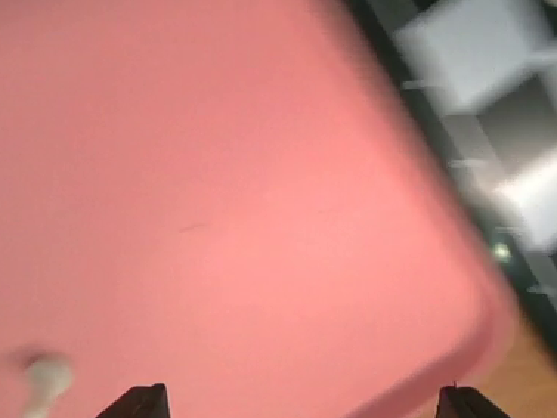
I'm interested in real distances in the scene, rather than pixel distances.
- point-to-point distance the spot at pixel <284, 398>–the spot at pixel <50, 364>: 3.6 inches
- farther of the spot at pixel <455, 334> and the spot at pixel <368, 31>: the spot at pixel <455, 334>
- camera range to the spot at pixel <374, 76>: 6.9 inches
- distance camera to the spot at pixel <284, 398>: 9.3 inches
- depth of the spot at pixel <381, 127>: 7.4 inches
- depth at the spot at pixel <96, 281>: 8.1 inches
- estimated 3D distance, the spot at pixel <96, 281> to the spot at pixel <381, 127>: 4.4 inches
